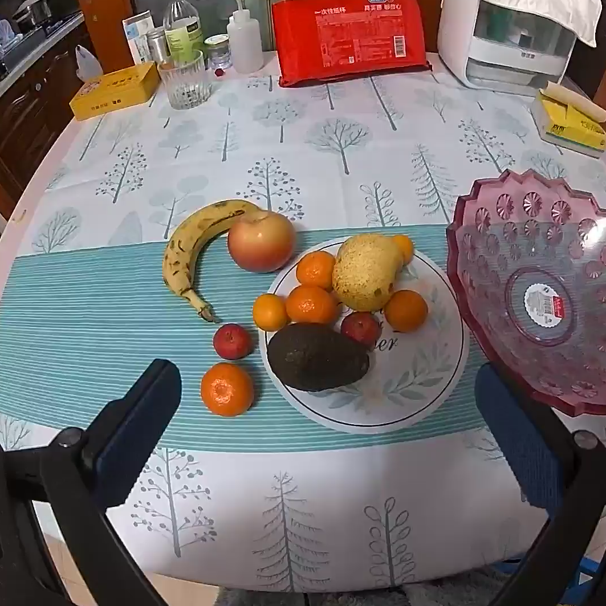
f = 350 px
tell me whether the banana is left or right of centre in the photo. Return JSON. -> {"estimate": "left"}
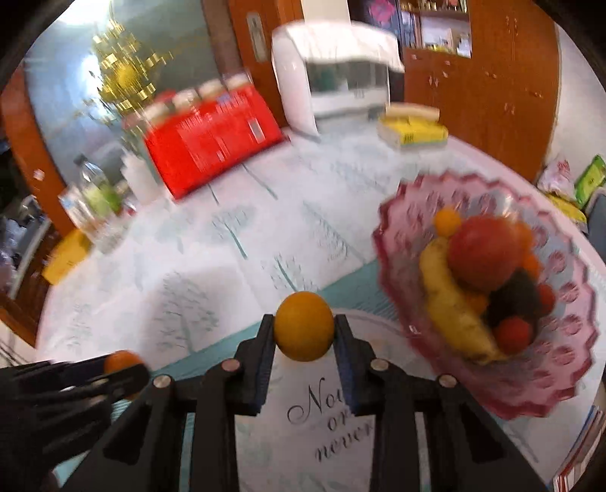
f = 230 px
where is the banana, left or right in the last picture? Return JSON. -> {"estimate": "right"}
